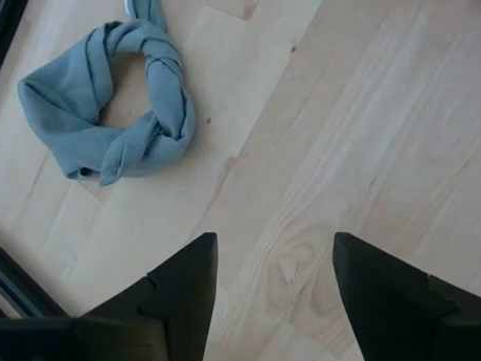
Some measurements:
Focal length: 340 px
Question: What planar move lines the claw up with the grey cloth at (64, 90), no forward motion? Round it. Write numbers in words.
Answer: Seventeen centimetres to the left, four centimetres up.

Question: Along the approach direction, how far must the gripper still advance to reach the grey cloth at (64, 90)? Round it. Write numbers in words.
Answer: Twenty-one centimetres.

